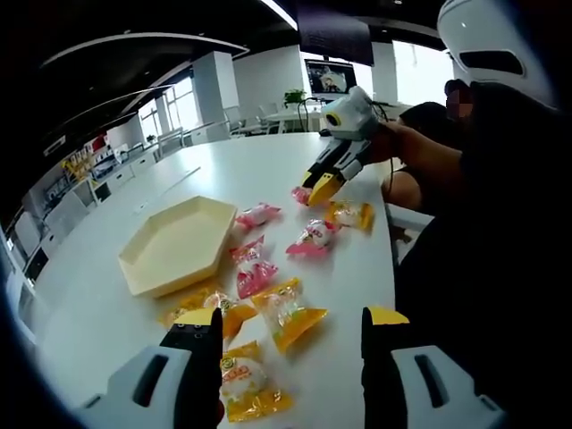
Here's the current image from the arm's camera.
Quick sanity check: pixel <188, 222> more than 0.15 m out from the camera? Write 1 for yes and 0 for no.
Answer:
1
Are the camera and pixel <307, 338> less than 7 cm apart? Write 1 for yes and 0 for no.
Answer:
0
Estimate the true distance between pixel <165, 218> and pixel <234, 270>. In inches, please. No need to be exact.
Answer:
8 in.
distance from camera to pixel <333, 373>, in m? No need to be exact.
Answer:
0.11 m.
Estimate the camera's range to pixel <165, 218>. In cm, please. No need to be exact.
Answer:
30 cm.
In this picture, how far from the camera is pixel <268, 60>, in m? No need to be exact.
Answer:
3.27 m.
